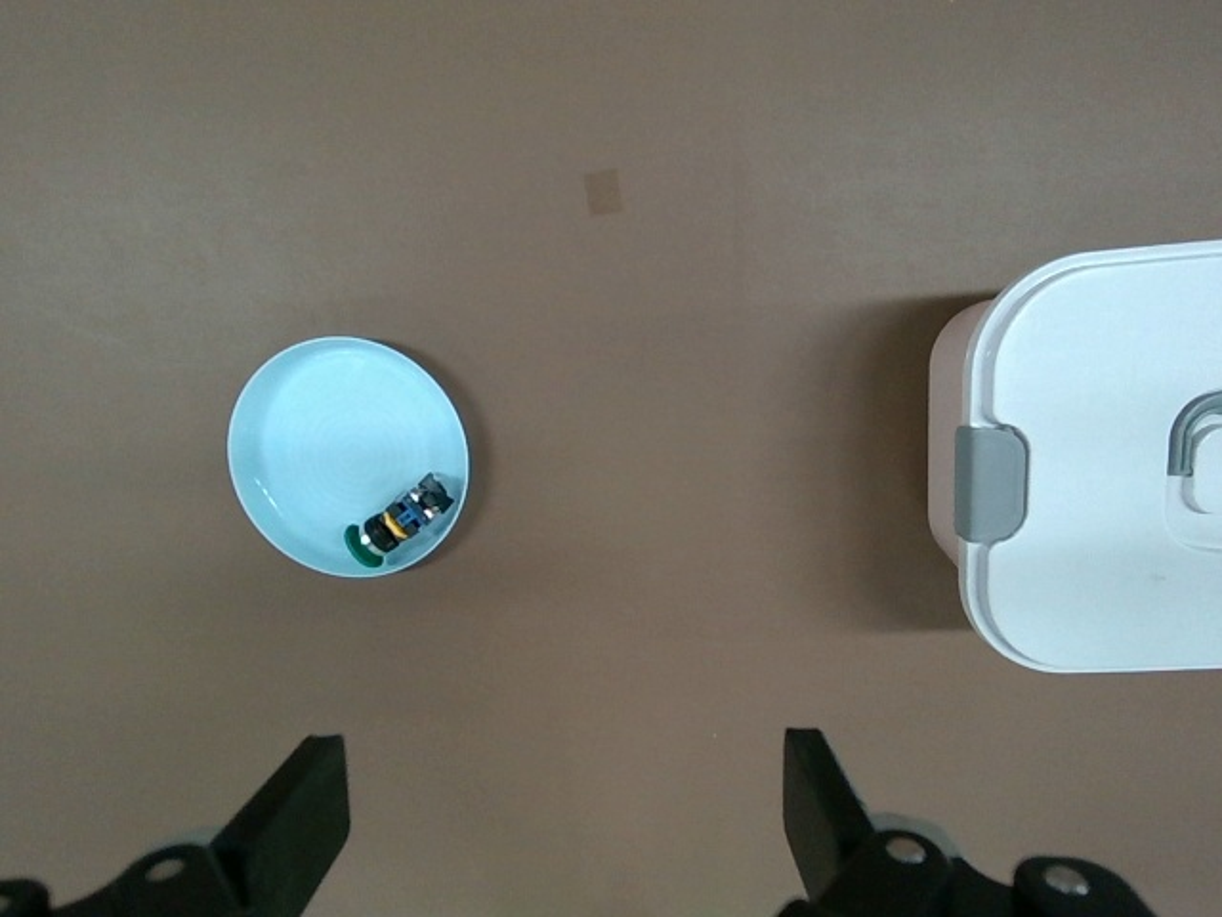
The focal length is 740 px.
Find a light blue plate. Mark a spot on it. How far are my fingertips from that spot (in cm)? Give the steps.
Where the fingertips would meet: pixel (570, 746), depth ≈ 16.4 cm
Light blue plate: pixel (340, 425), depth ≈ 56.6 cm
Ahead = object depth − fingertip depth = 56.6 − 16.4 = 40.2 cm
Right of the fingertips ≈ -20.1 cm
Down from the fingertips ≈ -9.4 cm
Straight-line distance = √(ahead² + right² + down²) = √(40.2² + (-20.1)² + (-9.4)²) = 45.9 cm
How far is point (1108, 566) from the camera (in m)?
0.408
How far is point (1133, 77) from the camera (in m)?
0.494
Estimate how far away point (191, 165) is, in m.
0.534
